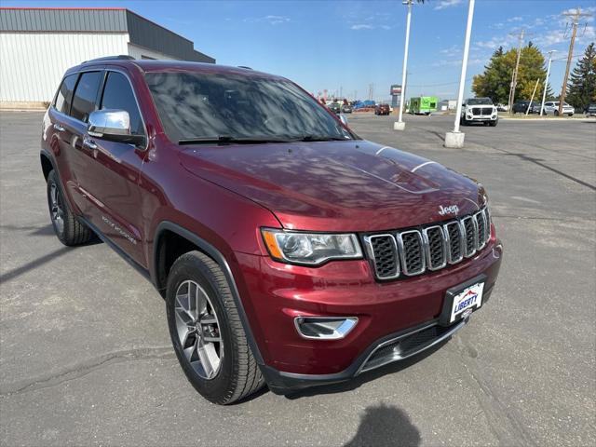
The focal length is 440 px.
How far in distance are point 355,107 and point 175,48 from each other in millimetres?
37806

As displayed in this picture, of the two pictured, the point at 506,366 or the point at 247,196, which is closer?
the point at 247,196

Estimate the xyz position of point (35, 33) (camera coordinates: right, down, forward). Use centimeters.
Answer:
(-1953, -1419, 3259)

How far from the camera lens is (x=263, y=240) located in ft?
6.23

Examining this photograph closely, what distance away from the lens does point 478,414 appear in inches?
93.8

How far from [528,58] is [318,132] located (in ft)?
278

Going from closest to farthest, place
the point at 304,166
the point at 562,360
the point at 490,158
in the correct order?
the point at 304,166 → the point at 562,360 → the point at 490,158

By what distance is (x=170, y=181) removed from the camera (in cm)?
244

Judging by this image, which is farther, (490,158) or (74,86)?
(490,158)

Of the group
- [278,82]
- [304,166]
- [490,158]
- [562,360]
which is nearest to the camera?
[304,166]

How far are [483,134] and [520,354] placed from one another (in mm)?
22023

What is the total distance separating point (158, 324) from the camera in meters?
3.23

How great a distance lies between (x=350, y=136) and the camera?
367 cm

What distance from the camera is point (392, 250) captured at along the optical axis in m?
1.99

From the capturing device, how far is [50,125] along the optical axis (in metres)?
4.68

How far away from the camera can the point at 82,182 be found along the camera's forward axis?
3.83 metres

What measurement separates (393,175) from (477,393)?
1365 millimetres

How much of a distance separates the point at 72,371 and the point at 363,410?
177 cm

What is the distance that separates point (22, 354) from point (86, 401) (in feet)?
2.48

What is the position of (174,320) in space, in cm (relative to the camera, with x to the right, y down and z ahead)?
(-73, 58, 259)

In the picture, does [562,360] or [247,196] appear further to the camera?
[562,360]

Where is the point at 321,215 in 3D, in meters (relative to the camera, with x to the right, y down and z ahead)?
(0.10, -0.03, 1.92)

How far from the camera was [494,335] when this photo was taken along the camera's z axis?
3.20 m
